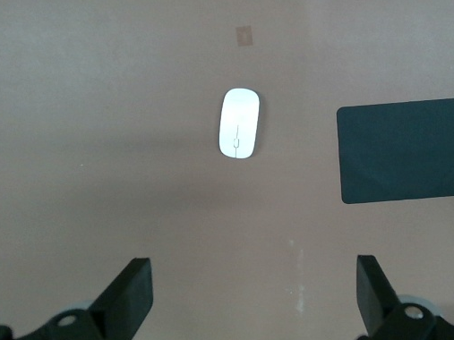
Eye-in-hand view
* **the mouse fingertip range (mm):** 403
